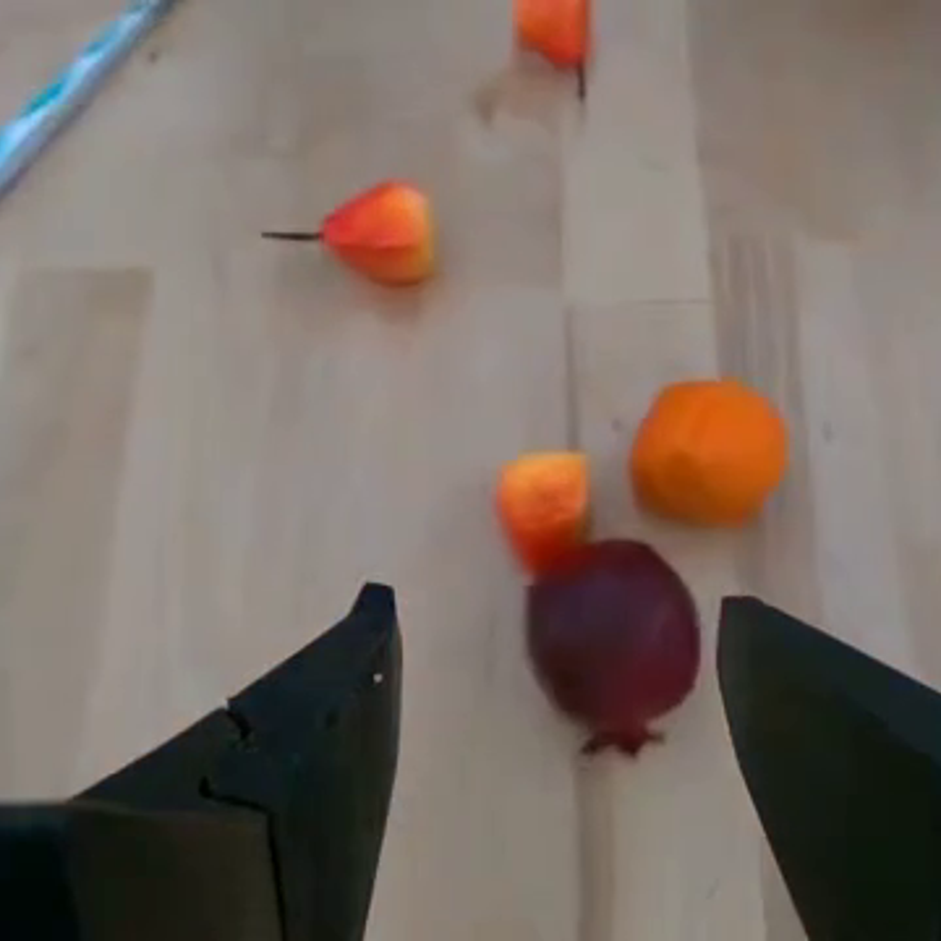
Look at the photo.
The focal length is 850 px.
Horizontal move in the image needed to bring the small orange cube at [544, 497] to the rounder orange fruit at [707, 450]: right.
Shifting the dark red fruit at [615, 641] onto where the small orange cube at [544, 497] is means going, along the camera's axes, 14 millimeters to the left, 32 millimeters up and 30 millimeters forward.
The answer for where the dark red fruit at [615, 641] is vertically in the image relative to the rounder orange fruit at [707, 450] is down.
